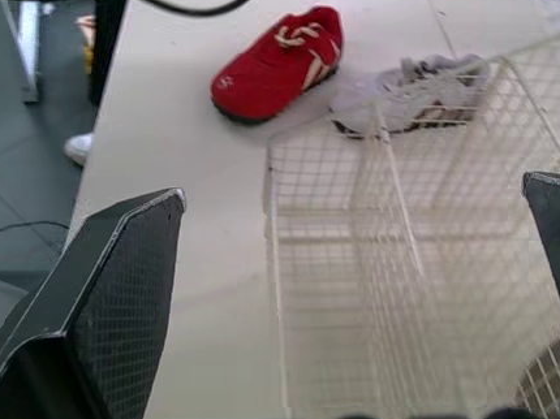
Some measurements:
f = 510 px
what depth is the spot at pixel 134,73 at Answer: Around 51.1 cm
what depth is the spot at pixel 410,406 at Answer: Around 33.5 cm
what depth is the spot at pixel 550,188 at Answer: Around 9.1 cm
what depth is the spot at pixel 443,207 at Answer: Around 43.5 cm
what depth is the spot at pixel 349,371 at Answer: Around 34.9 cm
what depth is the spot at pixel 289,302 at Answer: Around 37.6 cm
